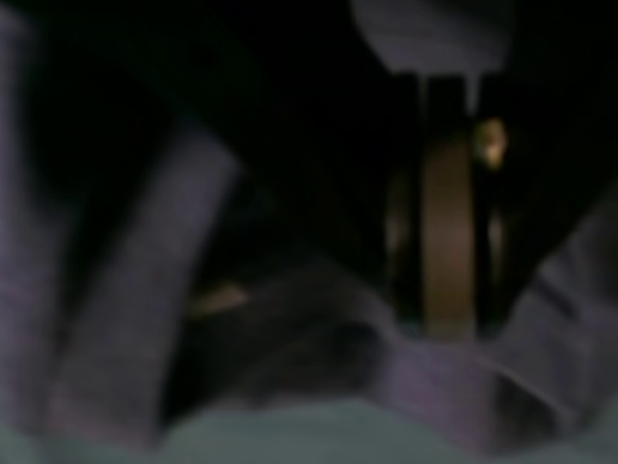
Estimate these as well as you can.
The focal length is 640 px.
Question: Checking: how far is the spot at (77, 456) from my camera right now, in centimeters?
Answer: The spot at (77, 456) sits about 23.9 cm away.

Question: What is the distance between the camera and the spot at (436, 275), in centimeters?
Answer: Close to 9.1 cm.

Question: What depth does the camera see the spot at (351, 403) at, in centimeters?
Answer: 24.7 cm or so.

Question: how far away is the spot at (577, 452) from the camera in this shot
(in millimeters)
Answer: Roughly 276 mm from the viewpoint.

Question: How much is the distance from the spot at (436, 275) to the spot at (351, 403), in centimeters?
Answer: Roughly 16.7 cm.

